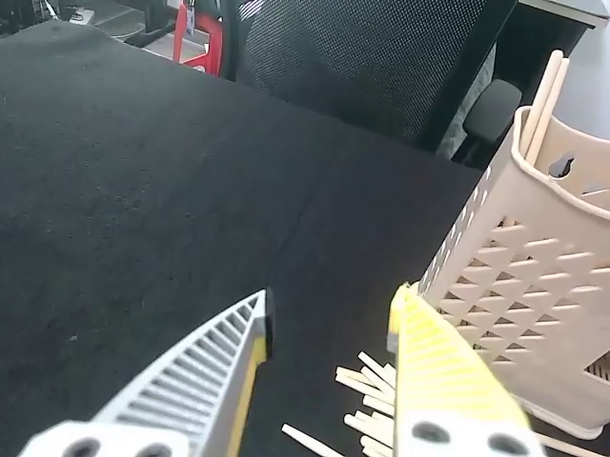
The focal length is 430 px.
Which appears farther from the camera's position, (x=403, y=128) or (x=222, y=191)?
(x=403, y=128)

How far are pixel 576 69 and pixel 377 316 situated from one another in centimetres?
134.1

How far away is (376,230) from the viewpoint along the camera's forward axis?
0.372 m

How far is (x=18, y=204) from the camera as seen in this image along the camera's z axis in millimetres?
317

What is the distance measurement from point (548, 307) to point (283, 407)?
156 mm

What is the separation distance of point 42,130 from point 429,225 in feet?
1.144

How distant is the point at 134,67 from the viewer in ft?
1.554

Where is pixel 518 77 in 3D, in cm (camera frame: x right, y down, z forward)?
(70.4, -45.9, 136.5)

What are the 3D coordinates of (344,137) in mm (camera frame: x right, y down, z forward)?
(54, -93, 466)

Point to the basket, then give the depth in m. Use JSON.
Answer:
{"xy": [534, 287], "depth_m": 0.224}

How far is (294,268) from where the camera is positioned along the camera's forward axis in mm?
326

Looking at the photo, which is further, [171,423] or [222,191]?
[222,191]

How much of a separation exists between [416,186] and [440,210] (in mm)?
37

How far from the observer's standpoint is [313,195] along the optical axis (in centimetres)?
38.8

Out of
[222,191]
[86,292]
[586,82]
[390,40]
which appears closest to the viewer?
[86,292]

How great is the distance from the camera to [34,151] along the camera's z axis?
13.98 inches

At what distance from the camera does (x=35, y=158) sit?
350 mm

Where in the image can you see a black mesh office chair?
[381,57]

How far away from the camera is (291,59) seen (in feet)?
2.258
